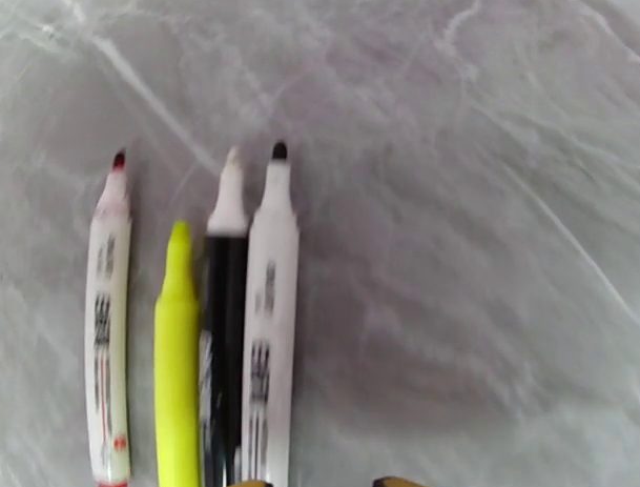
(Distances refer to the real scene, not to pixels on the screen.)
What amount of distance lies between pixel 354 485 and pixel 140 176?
13.2 cm

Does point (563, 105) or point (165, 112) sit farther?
point (165, 112)

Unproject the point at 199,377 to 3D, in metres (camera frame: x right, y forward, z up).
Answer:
(-0.039, 0.133, -0.042)

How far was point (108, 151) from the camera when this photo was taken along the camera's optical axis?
0.160 m

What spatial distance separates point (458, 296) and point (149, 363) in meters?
0.109

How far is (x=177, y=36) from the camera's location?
15.5cm

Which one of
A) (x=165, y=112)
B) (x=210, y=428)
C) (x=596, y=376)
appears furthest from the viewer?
(x=165, y=112)

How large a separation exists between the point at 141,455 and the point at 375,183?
0.134m

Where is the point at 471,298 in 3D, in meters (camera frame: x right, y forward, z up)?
(0.043, 0.121, -0.015)

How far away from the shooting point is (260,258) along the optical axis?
0.417 ft

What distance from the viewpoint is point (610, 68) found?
112 millimetres

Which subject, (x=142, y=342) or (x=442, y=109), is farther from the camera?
(x=142, y=342)

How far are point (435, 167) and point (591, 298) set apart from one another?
61 millimetres

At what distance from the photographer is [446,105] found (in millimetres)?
126

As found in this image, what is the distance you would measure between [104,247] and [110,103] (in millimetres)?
65

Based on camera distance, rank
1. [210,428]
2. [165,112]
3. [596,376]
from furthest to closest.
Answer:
1. [165,112]
2. [210,428]
3. [596,376]

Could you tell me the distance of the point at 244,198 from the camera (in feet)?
0.463

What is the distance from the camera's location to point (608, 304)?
0.358 ft

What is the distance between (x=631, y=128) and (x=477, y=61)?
2.17 inches

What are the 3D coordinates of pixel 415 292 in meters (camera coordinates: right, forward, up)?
(0.028, 0.125, -0.014)

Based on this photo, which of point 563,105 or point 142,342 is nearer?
point 563,105

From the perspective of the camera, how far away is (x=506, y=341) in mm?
117

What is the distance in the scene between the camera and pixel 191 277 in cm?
13.8
